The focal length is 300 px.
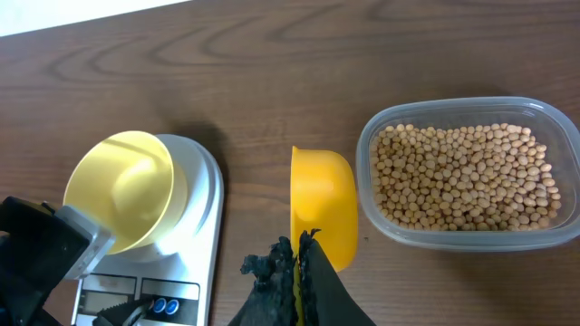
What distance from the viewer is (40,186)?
15.96 inches

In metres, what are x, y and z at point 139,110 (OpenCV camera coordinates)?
(-0.211, -0.073, 0.417)

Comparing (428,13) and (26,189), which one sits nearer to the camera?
(428,13)

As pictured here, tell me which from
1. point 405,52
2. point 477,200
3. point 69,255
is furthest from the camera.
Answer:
point 405,52

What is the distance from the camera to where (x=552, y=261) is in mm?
250

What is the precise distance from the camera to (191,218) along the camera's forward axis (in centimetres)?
29.7

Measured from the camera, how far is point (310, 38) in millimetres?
397

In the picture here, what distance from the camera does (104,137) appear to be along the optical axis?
41.3 cm

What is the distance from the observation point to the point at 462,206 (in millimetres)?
231

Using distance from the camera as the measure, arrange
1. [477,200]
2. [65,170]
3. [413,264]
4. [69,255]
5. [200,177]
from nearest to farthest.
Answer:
[69,255] < [477,200] < [413,264] < [200,177] < [65,170]

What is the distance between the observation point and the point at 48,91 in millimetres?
475

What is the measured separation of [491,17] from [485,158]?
0.214 metres

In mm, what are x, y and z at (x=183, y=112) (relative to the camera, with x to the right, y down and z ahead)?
(-140, -66, 397)

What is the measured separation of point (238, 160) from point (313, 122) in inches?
3.90

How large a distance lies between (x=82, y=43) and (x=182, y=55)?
21.3cm

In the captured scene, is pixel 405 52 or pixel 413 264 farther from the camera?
pixel 405 52

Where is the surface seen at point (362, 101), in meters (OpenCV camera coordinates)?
(0.088, -0.070, 0.345)

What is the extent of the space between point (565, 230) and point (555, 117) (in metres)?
0.085

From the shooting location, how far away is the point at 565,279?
0.801 feet

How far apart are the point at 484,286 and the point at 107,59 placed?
58.2 cm

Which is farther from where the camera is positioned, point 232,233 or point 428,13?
point 428,13

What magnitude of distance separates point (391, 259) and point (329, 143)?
0.137 metres

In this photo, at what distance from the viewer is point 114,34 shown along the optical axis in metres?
0.491
